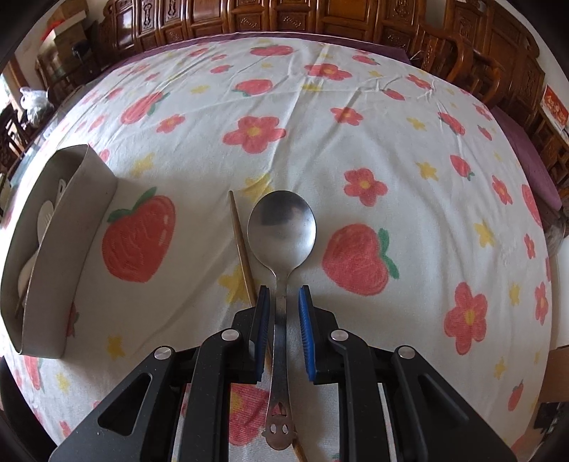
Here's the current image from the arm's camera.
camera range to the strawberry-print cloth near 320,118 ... 19 centimetres
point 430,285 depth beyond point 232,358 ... 6 centimetres
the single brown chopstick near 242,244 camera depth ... 14 centimetres
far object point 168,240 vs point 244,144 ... Point 244,144
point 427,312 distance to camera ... 12 centimetres
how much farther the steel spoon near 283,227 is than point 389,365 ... 7 centimetres
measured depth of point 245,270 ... 13 centimetres
